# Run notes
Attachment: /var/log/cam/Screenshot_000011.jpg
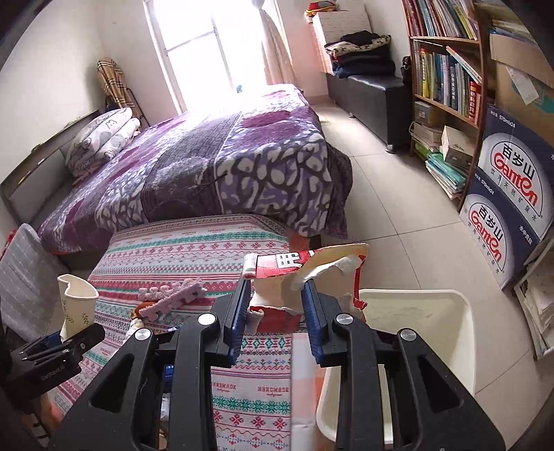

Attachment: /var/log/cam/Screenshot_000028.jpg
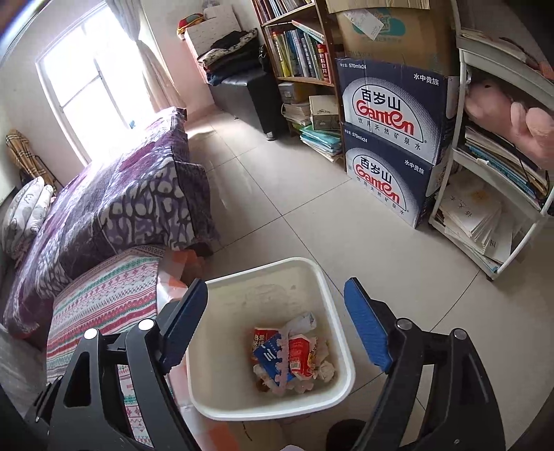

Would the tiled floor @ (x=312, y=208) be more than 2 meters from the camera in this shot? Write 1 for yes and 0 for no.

0

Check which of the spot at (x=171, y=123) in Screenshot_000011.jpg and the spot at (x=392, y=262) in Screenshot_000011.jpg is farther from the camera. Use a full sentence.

Comparing how far the spot at (x=171, y=123) in Screenshot_000011.jpg and the spot at (x=392, y=262) in Screenshot_000011.jpg are from the camera, the farther is the spot at (x=171, y=123) in Screenshot_000011.jpg.

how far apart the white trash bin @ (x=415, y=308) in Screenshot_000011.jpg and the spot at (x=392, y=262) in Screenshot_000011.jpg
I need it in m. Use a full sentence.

A string stretched from the white trash bin @ (x=415, y=308) in Screenshot_000011.jpg to the spot at (x=392, y=262) in Screenshot_000011.jpg would measure 0.339 meters.

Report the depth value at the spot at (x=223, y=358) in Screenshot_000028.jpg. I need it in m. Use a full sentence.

The depth at the spot at (x=223, y=358) in Screenshot_000028.jpg is 0.331 meters.

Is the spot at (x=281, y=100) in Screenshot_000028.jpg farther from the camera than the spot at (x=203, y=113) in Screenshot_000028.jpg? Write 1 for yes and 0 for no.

0

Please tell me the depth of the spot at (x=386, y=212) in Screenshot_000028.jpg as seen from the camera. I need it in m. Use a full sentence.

The spot at (x=386, y=212) in Screenshot_000028.jpg appears at a camera distance of 0.659 meters.

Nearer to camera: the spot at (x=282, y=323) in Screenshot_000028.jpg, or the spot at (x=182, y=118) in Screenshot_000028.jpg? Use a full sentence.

Looking at the spot at (x=282, y=323) in Screenshot_000028.jpg and the spot at (x=182, y=118) in Screenshot_000028.jpg, what sits nearer the lens is the spot at (x=282, y=323) in Screenshot_000028.jpg.

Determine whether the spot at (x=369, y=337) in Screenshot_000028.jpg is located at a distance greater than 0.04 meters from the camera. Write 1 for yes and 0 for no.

1

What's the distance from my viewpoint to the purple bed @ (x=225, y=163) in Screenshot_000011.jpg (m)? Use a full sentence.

From the look of it, the purple bed @ (x=225, y=163) in Screenshot_000011.jpg is 0.503 meters from the camera.

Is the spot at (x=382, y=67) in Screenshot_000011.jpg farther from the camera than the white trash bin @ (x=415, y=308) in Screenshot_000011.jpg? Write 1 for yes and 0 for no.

1

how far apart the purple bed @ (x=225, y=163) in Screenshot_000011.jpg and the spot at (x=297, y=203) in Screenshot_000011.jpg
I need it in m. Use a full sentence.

From the purple bed @ (x=225, y=163) in Screenshot_000011.jpg to the spot at (x=297, y=203) in Screenshot_000011.jpg it is 0.203 meters.

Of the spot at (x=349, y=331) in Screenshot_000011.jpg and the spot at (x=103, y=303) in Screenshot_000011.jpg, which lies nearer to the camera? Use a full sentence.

For the spot at (x=349, y=331) in Screenshot_000011.jpg versus the spot at (x=103, y=303) in Screenshot_000011.jpg, closer to the camera is the spot at (x=349, y=331) in Screenshot_000011.jpg.

